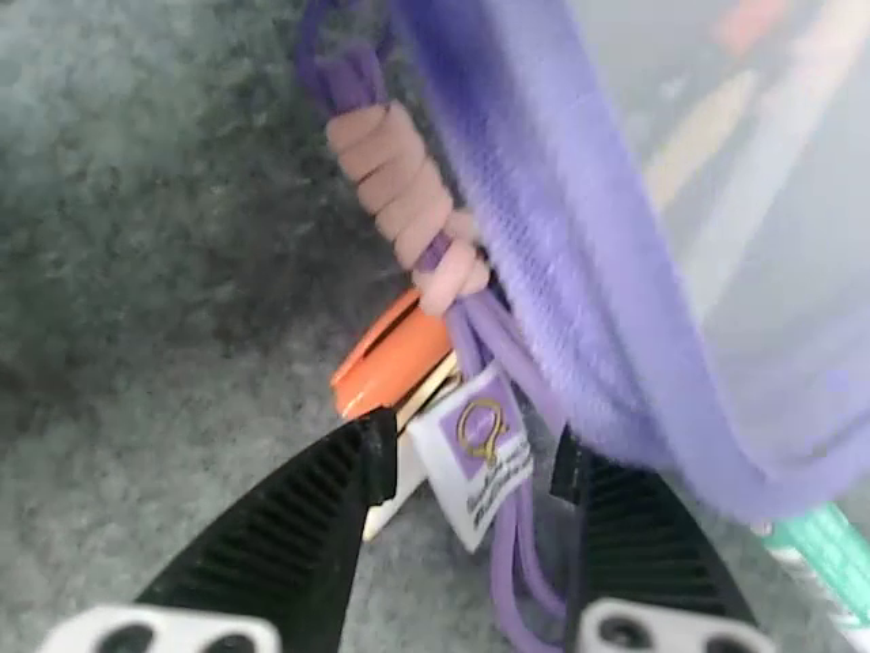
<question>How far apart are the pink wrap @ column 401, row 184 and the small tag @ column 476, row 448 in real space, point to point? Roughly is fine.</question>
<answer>I get 6 centimeters.</answer>
